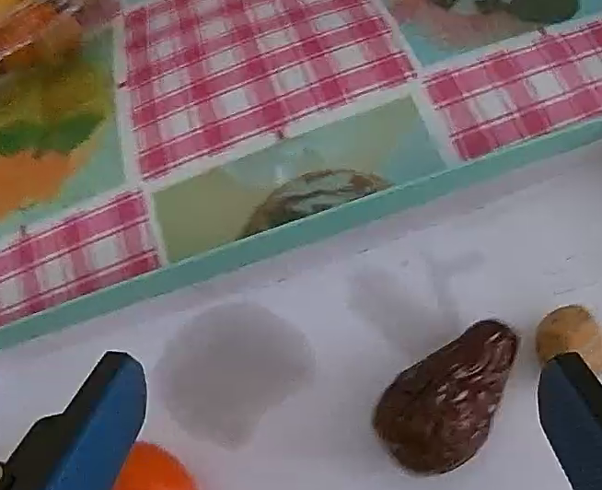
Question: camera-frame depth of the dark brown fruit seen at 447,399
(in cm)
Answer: Estimated at 15.3cm.

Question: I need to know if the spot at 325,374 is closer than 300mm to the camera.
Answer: Yes.

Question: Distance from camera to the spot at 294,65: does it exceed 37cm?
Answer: No.

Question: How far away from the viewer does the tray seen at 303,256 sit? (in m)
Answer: It's 0.197m away.

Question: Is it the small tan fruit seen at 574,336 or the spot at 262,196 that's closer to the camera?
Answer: The small tan fruit seen at 574,336, by the look of it.

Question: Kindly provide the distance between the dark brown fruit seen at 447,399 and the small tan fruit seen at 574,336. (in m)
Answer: Approximately 0.045m.

